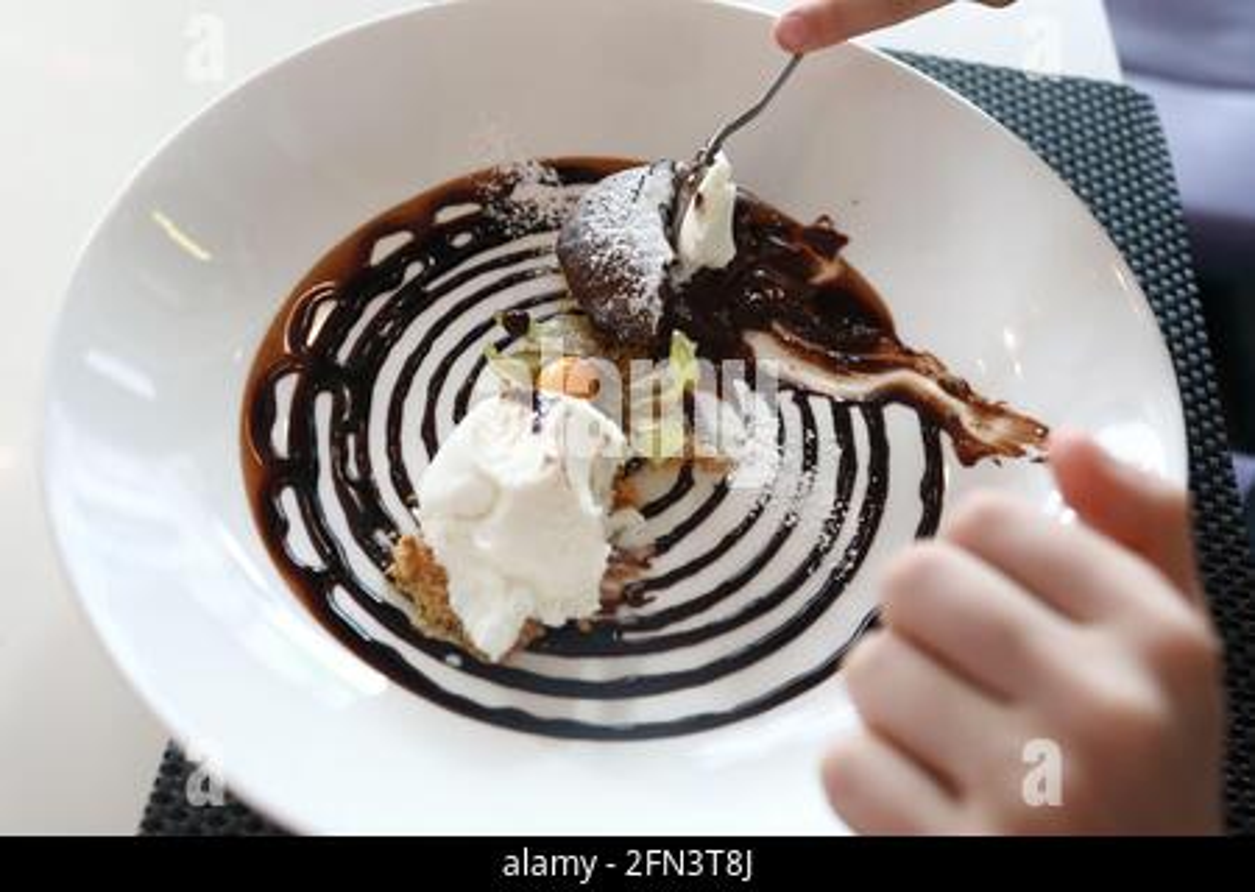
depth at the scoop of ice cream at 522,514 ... 45.5 cm
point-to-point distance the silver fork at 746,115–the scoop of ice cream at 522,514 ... 14.0 cm
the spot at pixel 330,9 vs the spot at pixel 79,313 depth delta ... 11.5 cm
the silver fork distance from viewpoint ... 52.8 cm
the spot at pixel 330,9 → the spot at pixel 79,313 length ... 15.7 cm
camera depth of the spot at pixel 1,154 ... 53.4 cm
